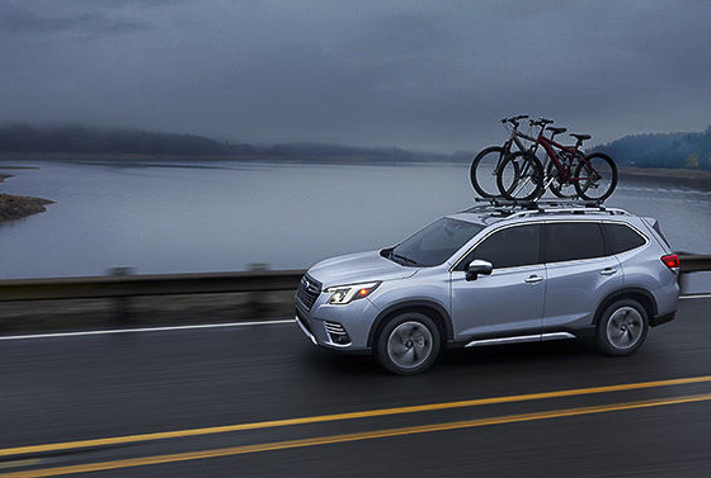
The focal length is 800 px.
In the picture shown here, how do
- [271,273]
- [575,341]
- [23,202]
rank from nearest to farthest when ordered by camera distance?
[575,341], [271,273], [23,202]

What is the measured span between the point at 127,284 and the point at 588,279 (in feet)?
20.2

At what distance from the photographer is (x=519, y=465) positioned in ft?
18.3

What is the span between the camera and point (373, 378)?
25.9 ft

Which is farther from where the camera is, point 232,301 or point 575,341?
point 232,301

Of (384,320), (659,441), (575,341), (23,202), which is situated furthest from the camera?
(23,202)

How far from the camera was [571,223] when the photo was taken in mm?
8783

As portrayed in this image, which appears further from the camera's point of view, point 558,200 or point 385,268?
point 558,200

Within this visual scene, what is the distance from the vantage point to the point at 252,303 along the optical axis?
11.8 metres

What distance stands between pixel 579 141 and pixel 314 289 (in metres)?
5.60

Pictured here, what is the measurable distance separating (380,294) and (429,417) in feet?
5.19

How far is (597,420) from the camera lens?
656cm

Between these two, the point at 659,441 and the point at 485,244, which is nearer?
the point at 659,441

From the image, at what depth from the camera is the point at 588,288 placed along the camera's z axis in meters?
8.53

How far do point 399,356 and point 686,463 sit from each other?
309 cm

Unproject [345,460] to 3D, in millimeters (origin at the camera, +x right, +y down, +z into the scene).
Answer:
(-63, 1587, 5686)

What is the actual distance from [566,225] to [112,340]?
18.2 ft

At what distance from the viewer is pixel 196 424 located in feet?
21.3

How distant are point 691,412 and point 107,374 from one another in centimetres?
553

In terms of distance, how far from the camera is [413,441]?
609 cm

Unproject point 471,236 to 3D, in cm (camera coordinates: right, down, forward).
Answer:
(125, -2, 854)

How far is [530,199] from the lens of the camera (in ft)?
31.9

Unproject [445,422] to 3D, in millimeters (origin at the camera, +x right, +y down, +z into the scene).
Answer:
(741, 1517, 6531)
